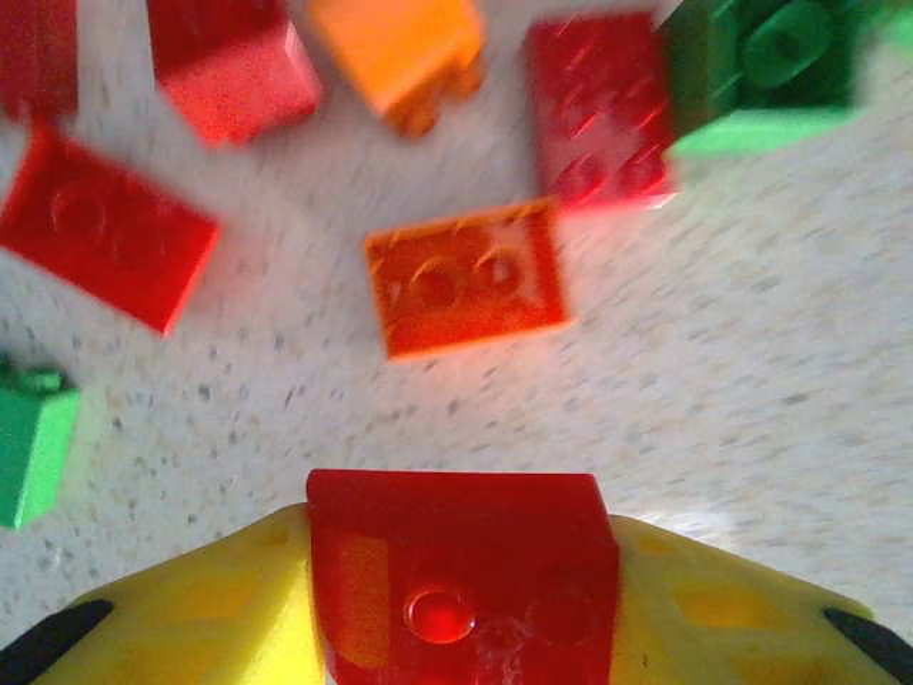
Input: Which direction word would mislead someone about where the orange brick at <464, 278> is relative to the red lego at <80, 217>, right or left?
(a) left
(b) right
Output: a
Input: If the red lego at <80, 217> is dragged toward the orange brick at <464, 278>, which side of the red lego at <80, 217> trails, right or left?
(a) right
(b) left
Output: b
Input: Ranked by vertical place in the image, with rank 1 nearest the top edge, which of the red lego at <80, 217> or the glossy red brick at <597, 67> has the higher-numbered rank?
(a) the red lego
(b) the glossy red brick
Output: a
